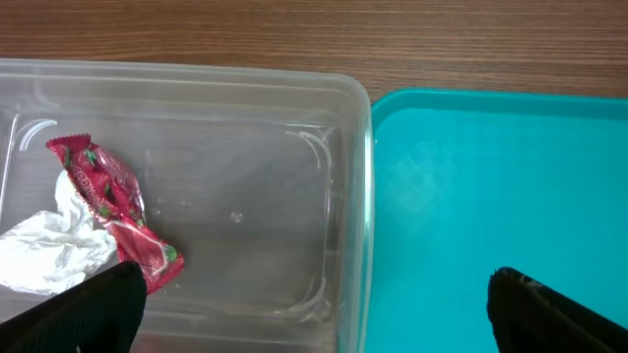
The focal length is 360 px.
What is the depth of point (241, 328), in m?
0.296
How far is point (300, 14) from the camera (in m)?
0.328
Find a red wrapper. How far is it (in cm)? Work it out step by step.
Pixel: (103, 179)
Opposite edges: (74, 135), (168, 281)
Apparent size = sqrt((168 - 74)**2 + (281 - 135)**2) = 174 px
Real size ~ 12.9 cm
Distance = focal length * real size / apparent size = 360 * 12.9 / 174 = 26.7 cm
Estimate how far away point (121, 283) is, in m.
0.084
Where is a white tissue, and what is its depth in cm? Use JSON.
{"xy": [52, 251], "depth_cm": 25.3}
